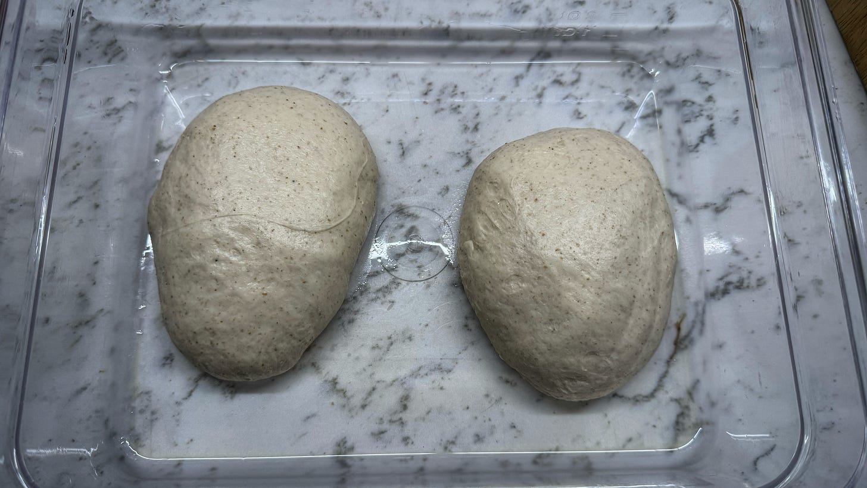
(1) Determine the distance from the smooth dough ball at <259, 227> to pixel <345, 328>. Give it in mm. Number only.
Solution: 91
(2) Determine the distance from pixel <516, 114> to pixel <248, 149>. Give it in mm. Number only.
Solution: 180
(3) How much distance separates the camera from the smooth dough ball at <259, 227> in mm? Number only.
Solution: 393
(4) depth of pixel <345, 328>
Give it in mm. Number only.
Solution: 447
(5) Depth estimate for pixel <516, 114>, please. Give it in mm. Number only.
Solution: 484
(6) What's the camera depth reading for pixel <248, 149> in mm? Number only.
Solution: 405
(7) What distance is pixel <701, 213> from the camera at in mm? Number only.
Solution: 464
